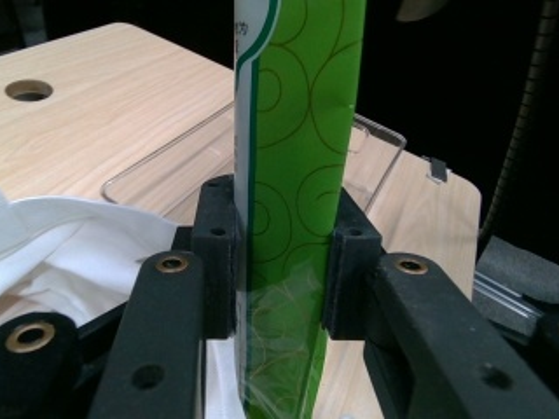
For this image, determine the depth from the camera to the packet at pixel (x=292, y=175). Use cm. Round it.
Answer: Approx. 8 centimetres
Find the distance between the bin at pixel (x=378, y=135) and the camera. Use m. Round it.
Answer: Approx. 0.40 metres
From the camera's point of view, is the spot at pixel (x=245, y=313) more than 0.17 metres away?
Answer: Nope
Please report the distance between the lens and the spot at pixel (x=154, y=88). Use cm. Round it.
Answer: Approx. 48 centimetres
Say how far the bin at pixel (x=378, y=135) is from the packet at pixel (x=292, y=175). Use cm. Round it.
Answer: Approx. 35 centimetres
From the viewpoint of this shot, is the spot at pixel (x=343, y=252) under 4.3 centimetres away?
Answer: Nope
